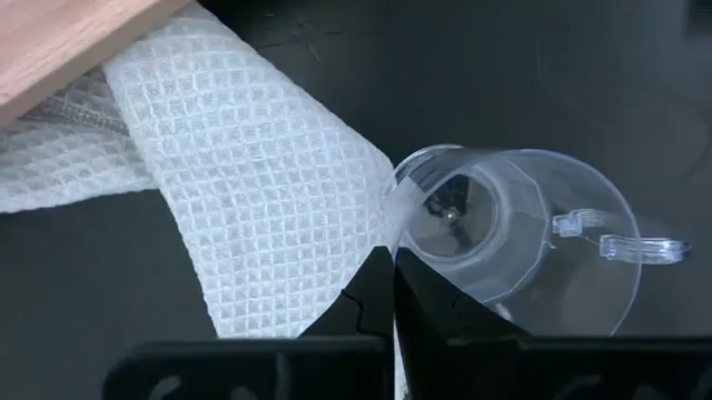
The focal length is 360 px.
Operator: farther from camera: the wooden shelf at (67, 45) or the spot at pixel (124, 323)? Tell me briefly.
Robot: Looks like the spot at pixel (124, 323).
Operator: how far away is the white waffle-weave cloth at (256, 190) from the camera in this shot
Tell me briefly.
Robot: Close to 15.5 cm.
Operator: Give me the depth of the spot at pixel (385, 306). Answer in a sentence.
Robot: It's about 6.9 cm away.
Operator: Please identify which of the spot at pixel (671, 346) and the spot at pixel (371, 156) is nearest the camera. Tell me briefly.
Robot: Looks like the spot at pixel (671, 346).
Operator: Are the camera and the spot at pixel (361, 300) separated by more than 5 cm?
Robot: Yes
